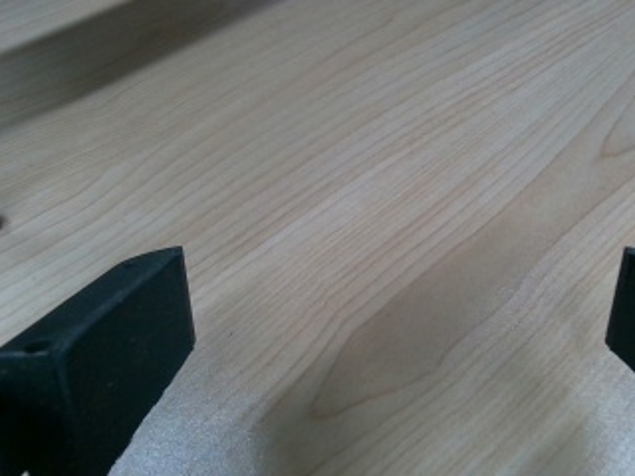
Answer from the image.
closest to cam between the point at column 421, row 62 and the point at column 578, row 359?
Going with the point at column 578, row 359.
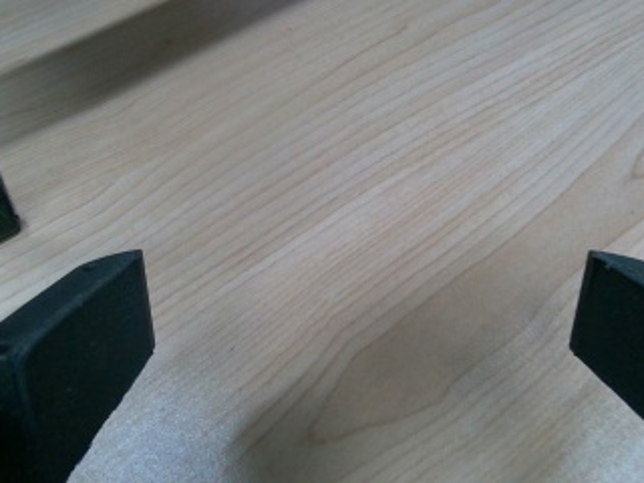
closest to cam between the point at column 272, row 439 and the point at column 288, row 327?
Going with the point at column 272, row 439.
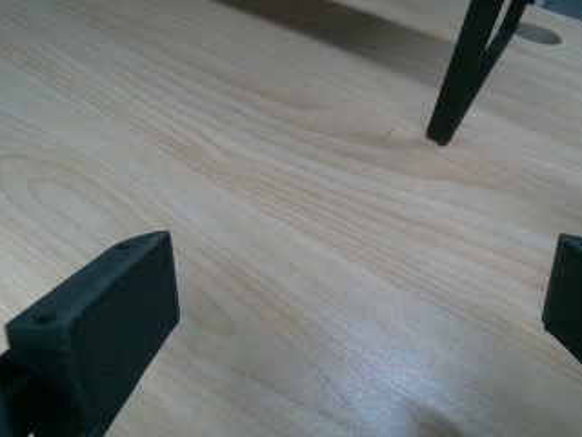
closest to cam between the point at column 279, row 385 and the point at column 339, row 81?
Going with the point at column 279, row 385.
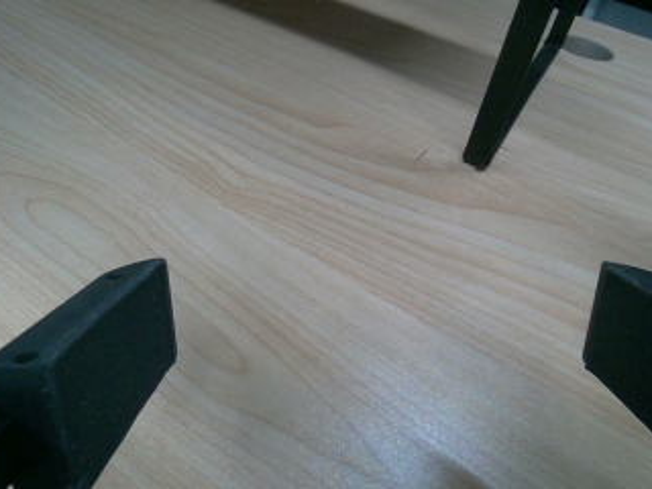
closest to cam between the point at column 94, row 137 and the point at column 300, row 345?
Going with the point at column 300, row 345.
